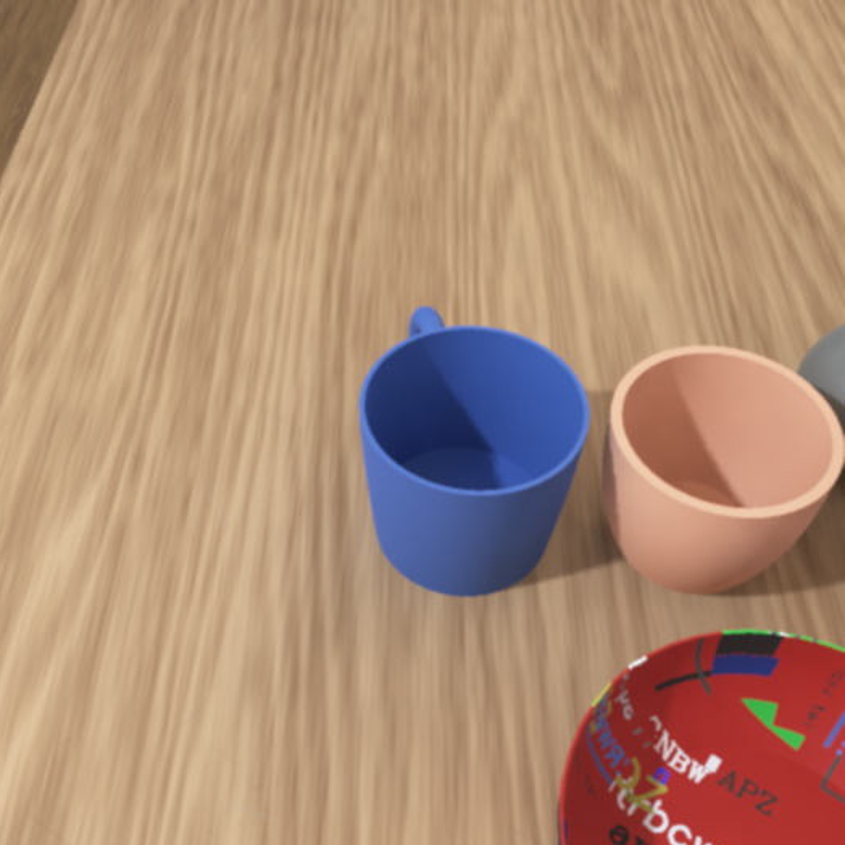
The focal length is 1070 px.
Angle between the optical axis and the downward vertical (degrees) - 42 deg
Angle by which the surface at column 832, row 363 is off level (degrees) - 51 deg
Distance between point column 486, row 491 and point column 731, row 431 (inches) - 5 inches
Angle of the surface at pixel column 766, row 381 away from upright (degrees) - 1 deg
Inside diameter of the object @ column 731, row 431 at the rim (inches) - 3 inches
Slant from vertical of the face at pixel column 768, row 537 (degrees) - 2 deg
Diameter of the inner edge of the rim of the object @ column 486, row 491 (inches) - 3 inches
